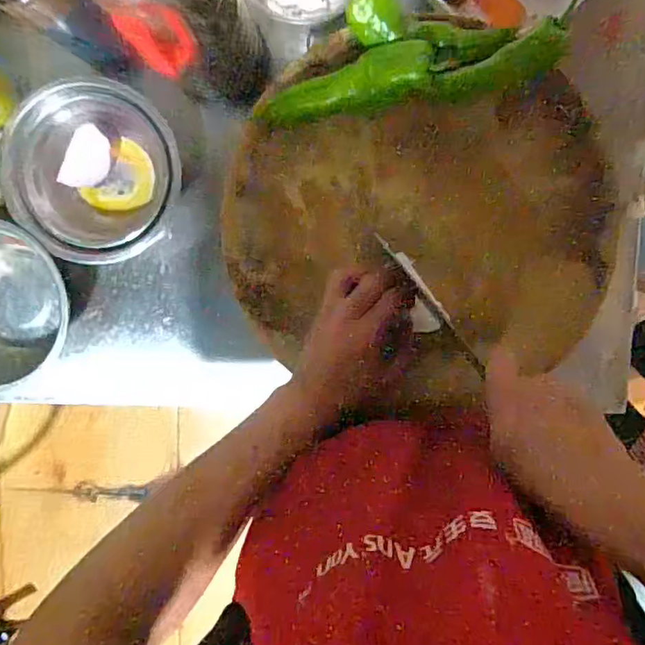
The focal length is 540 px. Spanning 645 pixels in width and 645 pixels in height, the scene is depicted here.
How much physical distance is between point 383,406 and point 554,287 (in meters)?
0.218

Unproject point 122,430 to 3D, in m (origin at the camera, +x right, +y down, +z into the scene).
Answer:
(-0.612, 0.333, 1.730)

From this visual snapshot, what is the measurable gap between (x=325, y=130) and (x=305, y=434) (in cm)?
28.7

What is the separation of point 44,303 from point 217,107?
31.7 centimetres

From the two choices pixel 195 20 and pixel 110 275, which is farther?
pixel 110 275

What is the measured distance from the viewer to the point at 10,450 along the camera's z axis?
5.522ft

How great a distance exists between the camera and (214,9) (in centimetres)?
43.7

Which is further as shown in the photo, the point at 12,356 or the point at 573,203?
the point at 12,356

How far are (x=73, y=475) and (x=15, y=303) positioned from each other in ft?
4.018

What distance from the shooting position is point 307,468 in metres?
0.466

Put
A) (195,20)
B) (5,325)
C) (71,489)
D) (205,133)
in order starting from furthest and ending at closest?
1. (71,489)
2. (5,325)
3. (205,133)
4. (195,20)

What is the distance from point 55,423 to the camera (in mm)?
1688

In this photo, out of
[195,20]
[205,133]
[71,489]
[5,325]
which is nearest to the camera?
[195,20]

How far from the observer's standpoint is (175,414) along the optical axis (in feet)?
5.296

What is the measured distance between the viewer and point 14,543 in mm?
1753

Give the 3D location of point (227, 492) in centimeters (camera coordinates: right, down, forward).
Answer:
(-7.6, 13.8, 45.1)

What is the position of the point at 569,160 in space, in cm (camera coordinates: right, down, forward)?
(23.8, -15.5, 49.5)

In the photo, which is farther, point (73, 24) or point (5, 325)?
point (5, 325)

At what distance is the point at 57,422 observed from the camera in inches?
66.41

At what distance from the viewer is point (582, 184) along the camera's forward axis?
49.9 cm

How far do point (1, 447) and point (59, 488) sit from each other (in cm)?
21.1

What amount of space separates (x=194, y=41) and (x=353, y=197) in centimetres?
19.6

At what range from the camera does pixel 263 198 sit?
21.08 inches
